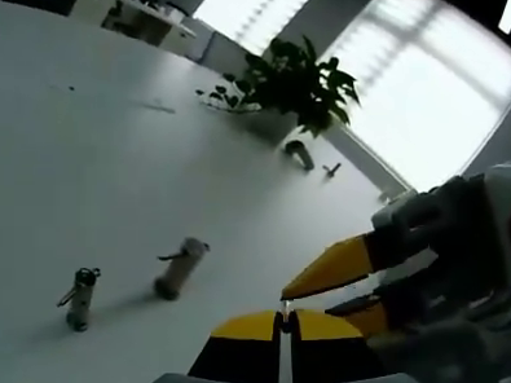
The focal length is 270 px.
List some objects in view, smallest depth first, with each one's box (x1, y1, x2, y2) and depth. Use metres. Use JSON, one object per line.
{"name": "small metal cylinder", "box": [58, 268, 100, 331], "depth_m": 0.122}
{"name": "small metal cylinder", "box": [154, 237, 210, 300], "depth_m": 0.216}
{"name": "green potted plant", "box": [197, 36, 360, 144], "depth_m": 0.841}
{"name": "small metal cylinder", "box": [283, 140, 314, 172], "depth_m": 0.920}
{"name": "white cabinet", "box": [158, 26, 195, 57], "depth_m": 2.697}

